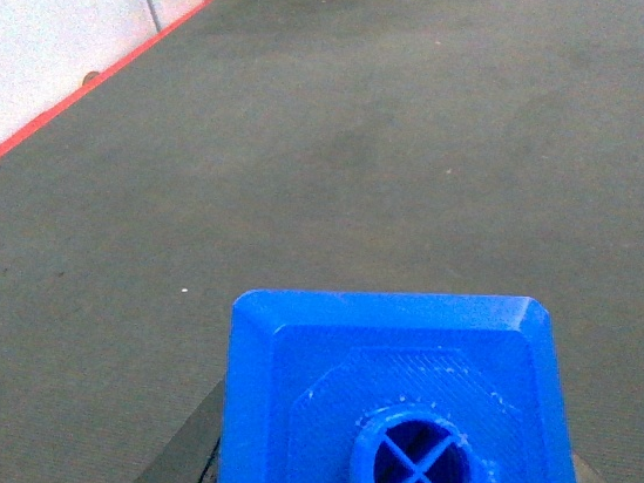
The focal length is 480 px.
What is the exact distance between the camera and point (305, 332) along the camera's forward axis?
6.4cm

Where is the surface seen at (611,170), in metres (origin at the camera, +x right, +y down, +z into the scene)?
(0.292, -0.072, 0.475)

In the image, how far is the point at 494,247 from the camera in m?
0.41

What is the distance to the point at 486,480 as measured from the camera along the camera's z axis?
0.194 feet

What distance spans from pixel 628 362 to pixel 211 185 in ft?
1.45

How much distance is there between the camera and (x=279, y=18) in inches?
43.09

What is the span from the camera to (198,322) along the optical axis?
390 mm

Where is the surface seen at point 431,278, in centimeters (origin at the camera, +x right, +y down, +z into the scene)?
(9.0, 3.1, 39.1)

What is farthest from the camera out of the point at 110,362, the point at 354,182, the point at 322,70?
the point at 322,70

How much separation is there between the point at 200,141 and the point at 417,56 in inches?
15.28

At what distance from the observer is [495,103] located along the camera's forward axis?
2.036 ft

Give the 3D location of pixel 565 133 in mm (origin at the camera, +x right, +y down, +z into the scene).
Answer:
(279, -124, 542)

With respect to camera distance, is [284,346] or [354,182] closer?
[284,346]

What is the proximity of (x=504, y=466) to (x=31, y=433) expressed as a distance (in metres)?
0.37

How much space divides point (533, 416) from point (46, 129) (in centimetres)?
88.1

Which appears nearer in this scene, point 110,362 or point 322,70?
point 110,362

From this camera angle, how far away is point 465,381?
6.4 cm

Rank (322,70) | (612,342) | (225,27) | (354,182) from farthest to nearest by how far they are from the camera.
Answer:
1. (225,27)
2. (322,70)
3. (354,182)
4. (612,342)

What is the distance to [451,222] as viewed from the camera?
445 millimetres

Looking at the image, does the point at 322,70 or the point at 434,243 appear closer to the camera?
the point at 434,243

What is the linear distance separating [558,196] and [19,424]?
0.49 m

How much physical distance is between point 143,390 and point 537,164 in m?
0.44

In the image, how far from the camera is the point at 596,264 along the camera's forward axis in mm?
378
